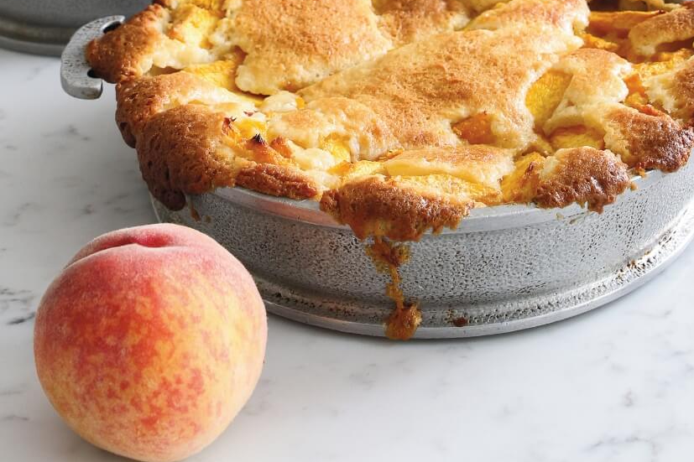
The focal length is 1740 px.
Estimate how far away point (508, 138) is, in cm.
63.9
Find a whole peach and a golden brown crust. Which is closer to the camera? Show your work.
Whole peach: pixel (151, 342), depth ~ 54.0 cm
Golden brown crust: pixel (414, 76), depth ~ 66.5 cm
Comparison: 54.0 < 66.5
Closer to the camera: whole peach
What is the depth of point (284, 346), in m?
0.615
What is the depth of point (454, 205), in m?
0.585
